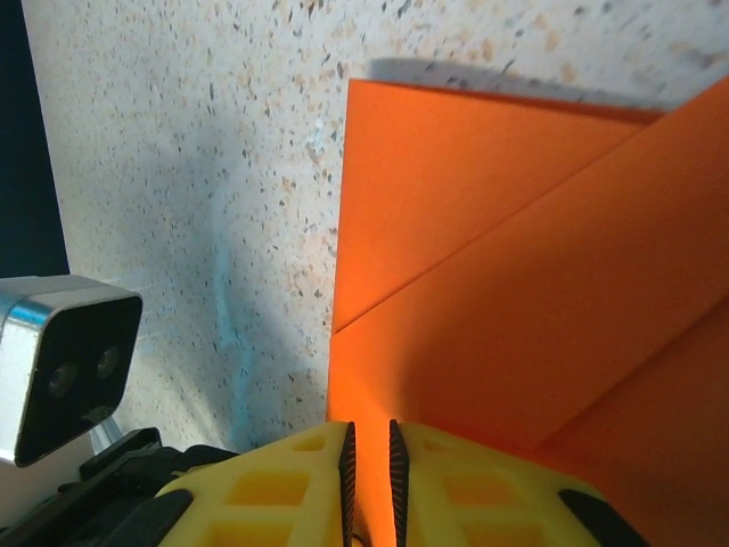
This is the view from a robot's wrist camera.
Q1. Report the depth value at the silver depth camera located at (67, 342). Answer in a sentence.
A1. It's 11.4 cm away.

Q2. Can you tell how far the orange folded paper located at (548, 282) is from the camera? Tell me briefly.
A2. 7.3 cm or so.

